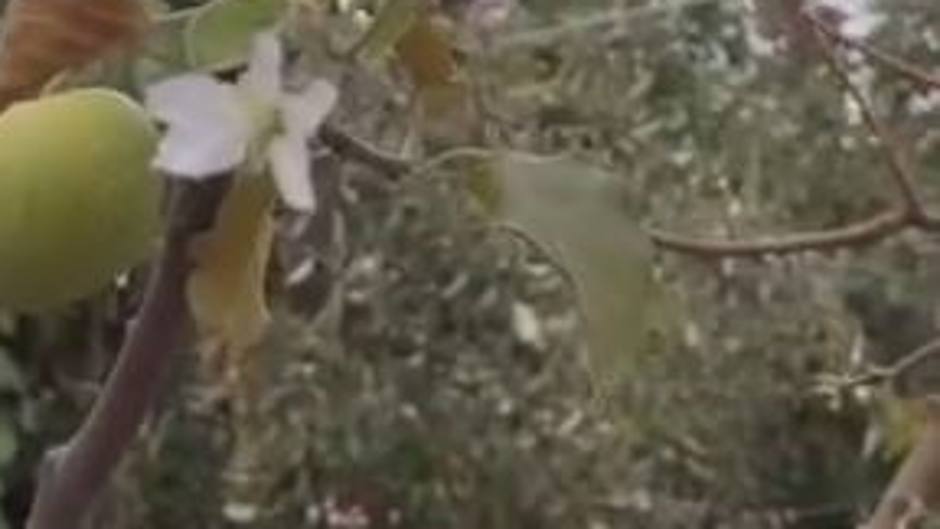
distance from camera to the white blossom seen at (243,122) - 1.016 m
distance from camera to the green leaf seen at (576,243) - 1.096 m
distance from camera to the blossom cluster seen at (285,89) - 1.027 m
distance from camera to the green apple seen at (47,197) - 1.063 m
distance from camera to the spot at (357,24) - 1.061 m
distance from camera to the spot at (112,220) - 1.074 m
